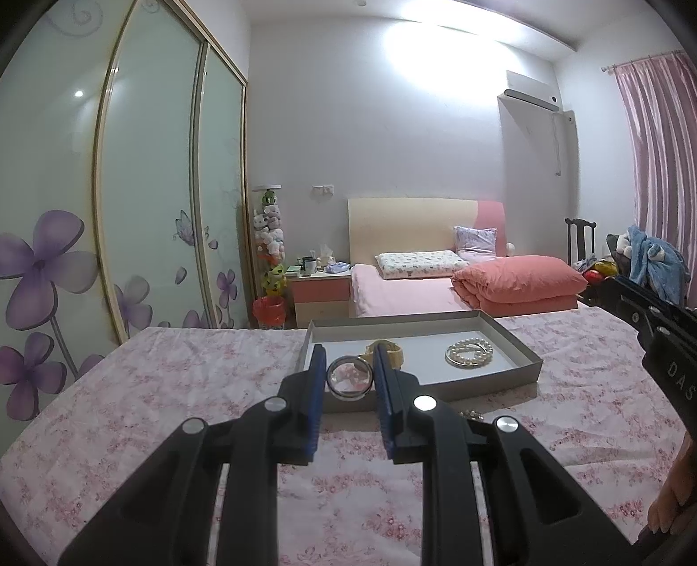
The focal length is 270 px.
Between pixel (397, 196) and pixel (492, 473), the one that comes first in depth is pixel (492, 473).
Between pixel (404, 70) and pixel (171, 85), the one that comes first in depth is pixel (171, 85).
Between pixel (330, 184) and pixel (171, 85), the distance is 1.56 meters.
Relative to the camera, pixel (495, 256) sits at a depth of 2.20 meters.
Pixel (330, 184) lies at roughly 2.26 meters from the camera.
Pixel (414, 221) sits 2.28 meters from the camera.
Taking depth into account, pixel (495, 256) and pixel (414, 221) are 0.81 meters apart.
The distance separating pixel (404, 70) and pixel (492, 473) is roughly 2.89 meters.
